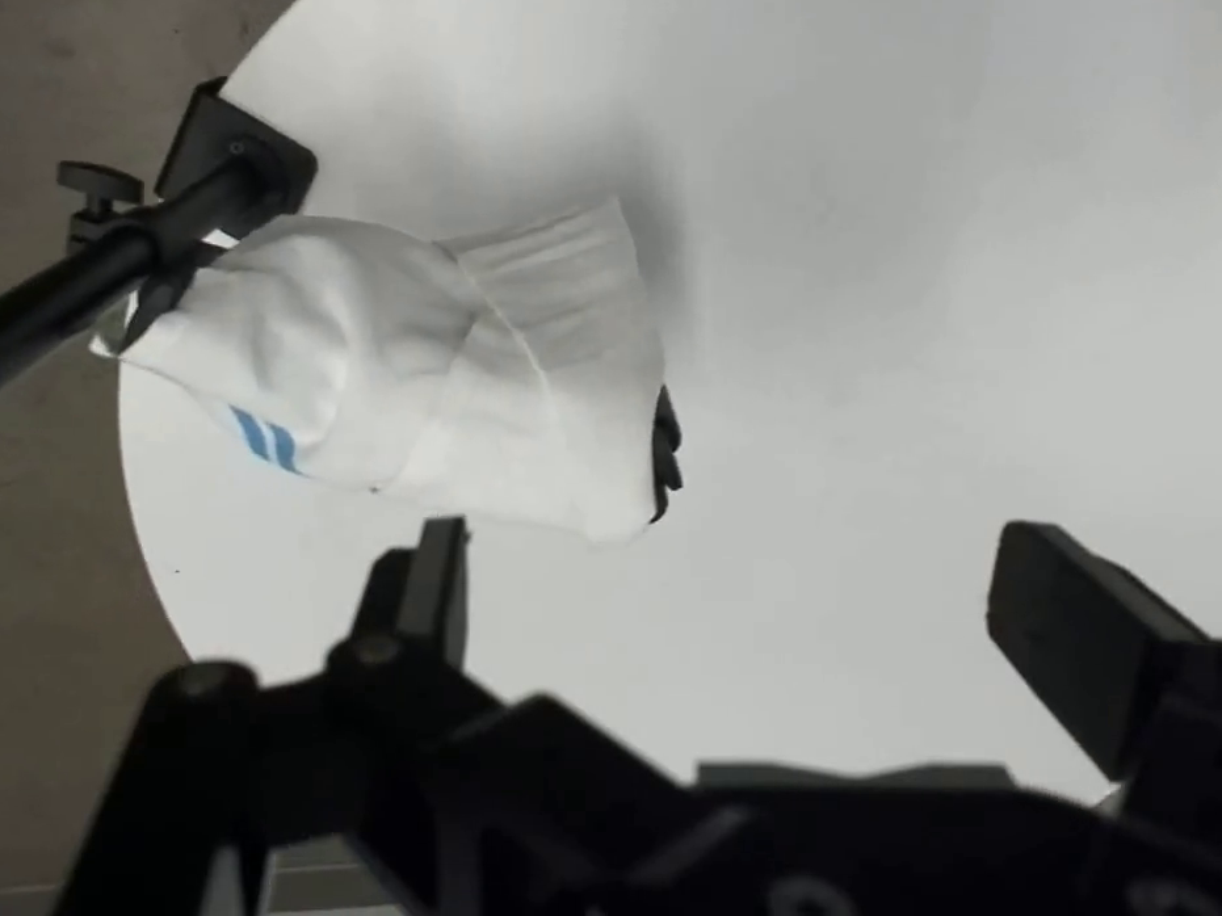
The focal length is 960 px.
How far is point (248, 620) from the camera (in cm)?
79.2
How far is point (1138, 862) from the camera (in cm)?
7.8
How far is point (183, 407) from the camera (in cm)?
71.8
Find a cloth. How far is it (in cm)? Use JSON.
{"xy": [439, 366], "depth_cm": 41.6}
